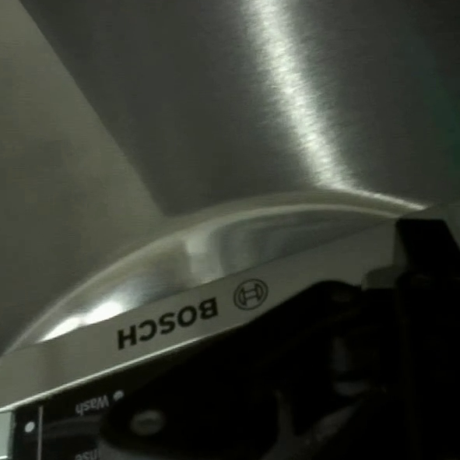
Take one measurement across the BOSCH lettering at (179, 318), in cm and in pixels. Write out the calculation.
Actual size ≈ 3.4 cm
Endpoints: (117, 340), (216, 306)
Size in the image = √((216 − 117)² + (340 − 306)²) = 105 px
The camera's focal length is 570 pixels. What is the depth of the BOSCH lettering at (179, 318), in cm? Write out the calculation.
Distance = focal length × actual size ÷ size in the image = 570 × 3.4 ÷ 105 = 18.5 cm
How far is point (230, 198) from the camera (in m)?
0.241
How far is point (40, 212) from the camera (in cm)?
26.5
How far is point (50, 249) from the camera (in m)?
0.246
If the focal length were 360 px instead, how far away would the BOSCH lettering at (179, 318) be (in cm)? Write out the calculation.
Distance = focal length × actual size ÷ size in the image = 360 × 3.4 ÷ 105 = 11.7 cm
